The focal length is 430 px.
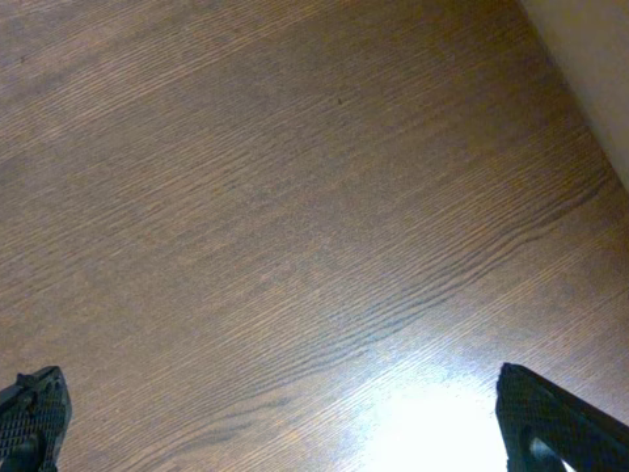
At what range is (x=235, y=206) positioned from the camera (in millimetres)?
349

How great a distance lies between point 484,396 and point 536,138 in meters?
0.241

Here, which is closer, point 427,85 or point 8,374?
point 8,374

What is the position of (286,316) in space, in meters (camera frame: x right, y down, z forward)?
(-0.024, 0.066, 0.346)

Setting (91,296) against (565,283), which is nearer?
(91,296)

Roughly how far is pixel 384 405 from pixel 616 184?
1.003 ft

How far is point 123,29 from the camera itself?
347mm

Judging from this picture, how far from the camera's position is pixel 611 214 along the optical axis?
0.425 m

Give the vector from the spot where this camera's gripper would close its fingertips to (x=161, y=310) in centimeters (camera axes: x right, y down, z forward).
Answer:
(-11.1, 2.4, 23.1)

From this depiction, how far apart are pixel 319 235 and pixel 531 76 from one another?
0.861ft

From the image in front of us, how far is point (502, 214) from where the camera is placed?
40.0 centimetres

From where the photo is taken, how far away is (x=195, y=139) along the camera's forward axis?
0.349m

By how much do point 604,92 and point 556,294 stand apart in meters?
0.188

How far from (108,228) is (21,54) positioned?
0.164 m

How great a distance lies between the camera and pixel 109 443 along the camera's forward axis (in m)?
0.305

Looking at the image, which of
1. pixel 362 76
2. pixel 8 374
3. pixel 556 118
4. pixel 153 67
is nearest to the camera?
pixel 8 374

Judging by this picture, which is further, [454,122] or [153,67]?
[454,122]

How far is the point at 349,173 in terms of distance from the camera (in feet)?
1.226

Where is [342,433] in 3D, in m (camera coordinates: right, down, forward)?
(0.022, 0.158, 0.344)

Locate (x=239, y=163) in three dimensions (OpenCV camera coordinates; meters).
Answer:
(-0.064, -0.061, 0.354)

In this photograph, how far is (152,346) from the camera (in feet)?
1.052

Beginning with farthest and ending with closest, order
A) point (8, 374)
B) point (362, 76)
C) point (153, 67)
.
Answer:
point (362, 76) → point (153, 67) → point (8, 374)

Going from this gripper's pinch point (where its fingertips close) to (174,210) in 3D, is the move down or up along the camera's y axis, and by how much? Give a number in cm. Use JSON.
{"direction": "up", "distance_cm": 5.5}

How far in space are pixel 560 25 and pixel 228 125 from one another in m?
0.322

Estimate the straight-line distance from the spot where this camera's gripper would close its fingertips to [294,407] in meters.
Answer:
0.264

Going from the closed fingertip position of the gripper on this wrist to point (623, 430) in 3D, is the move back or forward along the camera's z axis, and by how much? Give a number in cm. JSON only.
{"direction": "back", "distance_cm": 2.3}

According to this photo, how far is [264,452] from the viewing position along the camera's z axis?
0.329 m
